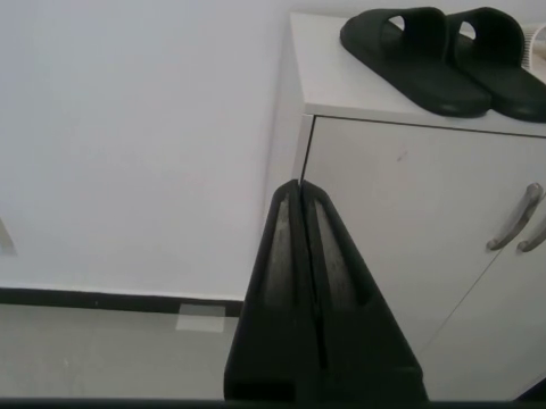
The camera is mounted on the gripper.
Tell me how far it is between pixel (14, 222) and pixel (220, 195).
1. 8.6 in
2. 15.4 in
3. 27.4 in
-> 2. 15.4 in
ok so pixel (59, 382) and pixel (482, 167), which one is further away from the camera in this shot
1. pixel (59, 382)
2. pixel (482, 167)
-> 1. pixel (59, 382)
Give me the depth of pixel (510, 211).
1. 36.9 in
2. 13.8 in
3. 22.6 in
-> 2. 13.8 in
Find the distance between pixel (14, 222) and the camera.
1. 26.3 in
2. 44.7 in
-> 1. 26.3 in
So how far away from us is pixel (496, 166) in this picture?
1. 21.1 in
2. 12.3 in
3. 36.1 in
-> 2. 12.3 in
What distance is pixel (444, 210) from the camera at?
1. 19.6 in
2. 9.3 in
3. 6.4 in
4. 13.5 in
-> 4. 13.5 in
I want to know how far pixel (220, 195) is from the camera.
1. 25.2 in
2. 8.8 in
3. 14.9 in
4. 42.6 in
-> 1. 25.2 in
